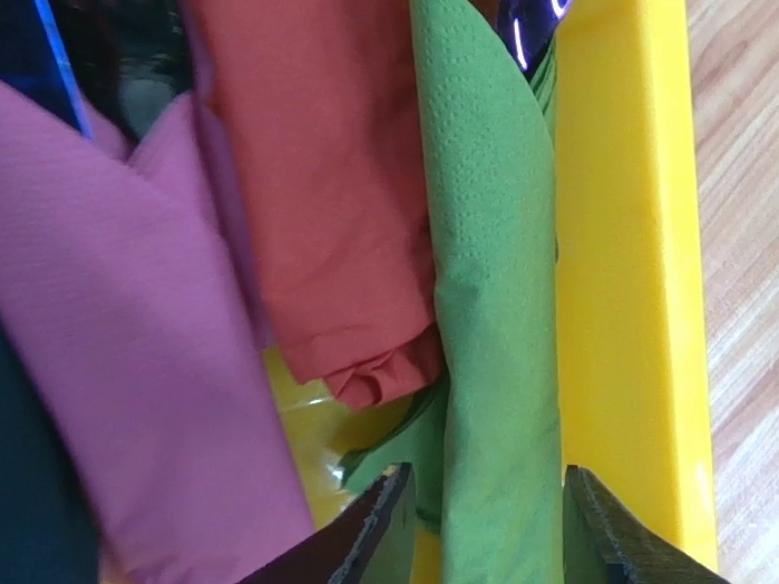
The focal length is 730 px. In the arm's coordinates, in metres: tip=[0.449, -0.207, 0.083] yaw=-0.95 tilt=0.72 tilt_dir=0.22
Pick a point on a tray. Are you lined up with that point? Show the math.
Tray: at (625, 286)
Spot straight below the gripper: (457, 452)
Gap right in the picture ≈ 0.040 m
Gap up in the picture ≈ 0.038 m
Picture right, in the arm's axes = (cos(yaw), sin(yaw)) = (cos(-0.95), sin(-0.95)) = (0.582, -0.813)
Picture up, in the arm's axes = (-sin(yaw), cos(yaw)) = (0.813, 0.582)
Move = gap right × picture right + gap up × picture up = 0.040 × (0.582, -0.813) + 0.038 × (0.813, 0.582) = (0.054, -0.010) m
New position = tip + move = (0.449, -0.207) + (0.054, -0.010) = (0.503, -0.217) m
Distance to move = √(0.054² + (-0.010)²) = 0.055 m
Lined up (within 0.02 m)? 0.055 ≥ 0.02, so no
